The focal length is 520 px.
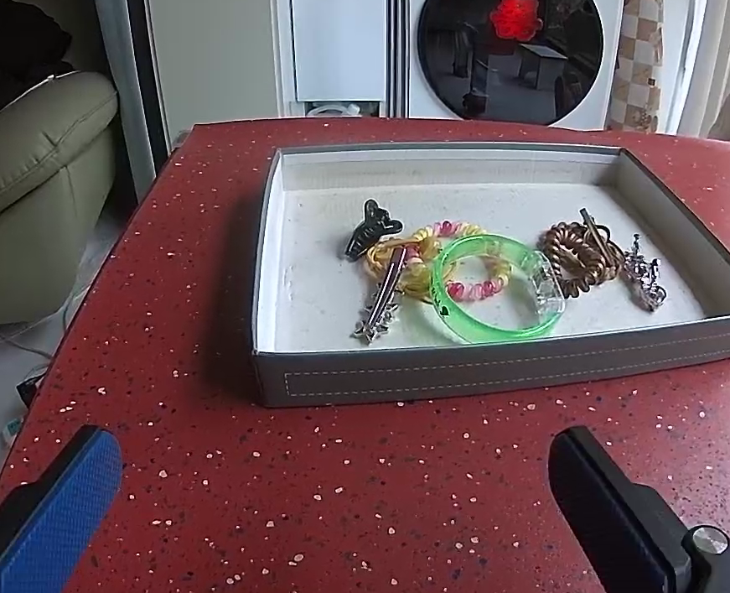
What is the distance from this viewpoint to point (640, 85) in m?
1.238

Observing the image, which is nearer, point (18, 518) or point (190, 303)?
point (18, 518)

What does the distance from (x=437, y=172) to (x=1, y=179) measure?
2.339 ft

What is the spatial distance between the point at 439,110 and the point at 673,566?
1322mm

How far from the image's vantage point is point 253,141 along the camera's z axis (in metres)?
0.470

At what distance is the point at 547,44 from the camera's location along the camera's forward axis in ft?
3.751

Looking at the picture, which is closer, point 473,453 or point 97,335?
point 473,453

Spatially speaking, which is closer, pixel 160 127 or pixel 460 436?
pixel 460 436

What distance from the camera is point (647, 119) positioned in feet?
4.241

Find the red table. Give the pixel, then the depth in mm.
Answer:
[370, 547], 182 mm

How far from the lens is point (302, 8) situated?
1.127m

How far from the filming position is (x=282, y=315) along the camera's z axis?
28.0 cm

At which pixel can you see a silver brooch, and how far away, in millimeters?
[643,274], 292 millimeters

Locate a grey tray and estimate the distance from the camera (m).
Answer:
(496, 371), 0.227 m

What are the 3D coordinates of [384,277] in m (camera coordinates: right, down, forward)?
(0.011, -0.011, 0.287)

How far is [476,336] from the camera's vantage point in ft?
0.819

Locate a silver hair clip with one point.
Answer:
(380, 305)

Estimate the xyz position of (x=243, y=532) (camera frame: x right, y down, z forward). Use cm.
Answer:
(-4.7, 9.4, 18.6)

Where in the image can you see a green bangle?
(488,291)

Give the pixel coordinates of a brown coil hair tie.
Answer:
(576,249)

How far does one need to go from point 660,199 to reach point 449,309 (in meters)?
0.217

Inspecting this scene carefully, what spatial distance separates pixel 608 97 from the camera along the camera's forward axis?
4.058 ft

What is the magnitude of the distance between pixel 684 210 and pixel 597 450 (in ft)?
0.979
